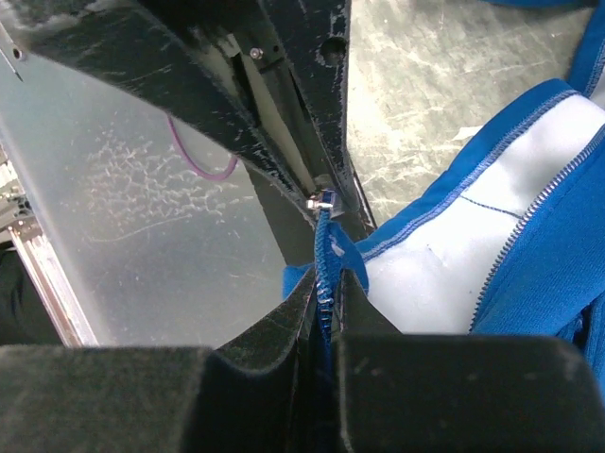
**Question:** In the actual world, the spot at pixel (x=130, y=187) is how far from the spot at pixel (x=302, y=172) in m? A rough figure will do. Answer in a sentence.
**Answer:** The distance from the spot at pixel (x=130, y=187) to the spot at pixel (x=302, y=172) is 0.47 m.

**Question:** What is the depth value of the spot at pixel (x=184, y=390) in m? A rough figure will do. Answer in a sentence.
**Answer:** Looking through the camera, the spot at pixel (x=184, y=390) is about 0.03 m away.

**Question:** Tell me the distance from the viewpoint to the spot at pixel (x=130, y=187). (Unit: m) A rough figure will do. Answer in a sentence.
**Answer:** From the viewpoint of this photo, the spot at pixel (x=130, y=187) is 0.56 m away.

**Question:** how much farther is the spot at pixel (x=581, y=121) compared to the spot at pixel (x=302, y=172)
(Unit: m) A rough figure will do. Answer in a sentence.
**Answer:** The camera's distance to the spot at pixel (x=581, y=121) is greater than its distance to the spot at pixel (x=302, y=172) by 0.12 m.

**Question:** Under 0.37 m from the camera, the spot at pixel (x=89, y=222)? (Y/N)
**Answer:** N

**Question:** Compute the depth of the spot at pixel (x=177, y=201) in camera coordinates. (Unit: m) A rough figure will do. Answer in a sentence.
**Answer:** From the viewpoint of this photo, the spot at pixel (x=177, y=201) is 0.53 m away.

